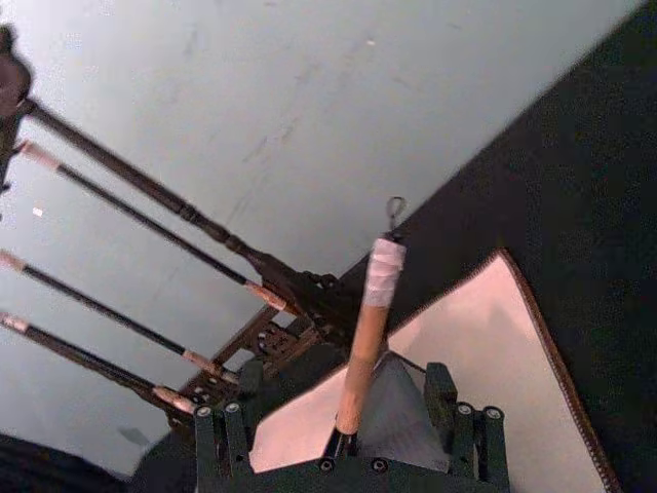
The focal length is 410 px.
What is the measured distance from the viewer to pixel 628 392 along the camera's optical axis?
0.187 meters

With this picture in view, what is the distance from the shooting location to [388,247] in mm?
193

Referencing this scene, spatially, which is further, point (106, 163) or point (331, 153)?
point (331, 153)

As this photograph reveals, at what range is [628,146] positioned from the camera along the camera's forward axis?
26.3cm

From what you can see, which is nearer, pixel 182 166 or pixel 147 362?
pixel 182 166

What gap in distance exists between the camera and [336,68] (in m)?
0.384

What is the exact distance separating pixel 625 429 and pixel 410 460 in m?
0.099

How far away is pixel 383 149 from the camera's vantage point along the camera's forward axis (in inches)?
16.90

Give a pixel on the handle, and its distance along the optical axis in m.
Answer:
[361, 338], 0.212 m

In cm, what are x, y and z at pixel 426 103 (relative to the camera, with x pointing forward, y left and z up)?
(39.6, -9.9, 14.1)

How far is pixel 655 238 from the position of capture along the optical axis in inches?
8.48

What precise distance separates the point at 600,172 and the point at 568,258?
68mm

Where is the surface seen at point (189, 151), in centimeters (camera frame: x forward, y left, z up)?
(44.9, 15.2, 10.6)

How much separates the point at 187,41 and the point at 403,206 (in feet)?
0.911

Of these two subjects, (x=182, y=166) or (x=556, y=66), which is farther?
(x=182, y=166)

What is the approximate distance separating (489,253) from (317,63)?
235mm

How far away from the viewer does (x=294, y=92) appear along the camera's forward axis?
1.316ft

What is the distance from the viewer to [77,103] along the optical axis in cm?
42.5
